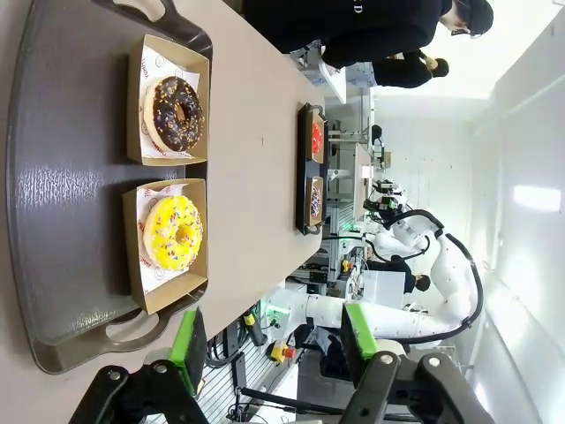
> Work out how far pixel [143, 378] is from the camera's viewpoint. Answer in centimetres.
9.7cm
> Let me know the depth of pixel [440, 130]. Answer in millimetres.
4349mm
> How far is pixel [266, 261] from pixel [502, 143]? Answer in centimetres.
408.5cm
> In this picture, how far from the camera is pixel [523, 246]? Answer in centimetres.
275.9cm
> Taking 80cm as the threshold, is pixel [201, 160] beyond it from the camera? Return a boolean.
False
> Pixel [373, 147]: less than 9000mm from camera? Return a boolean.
True
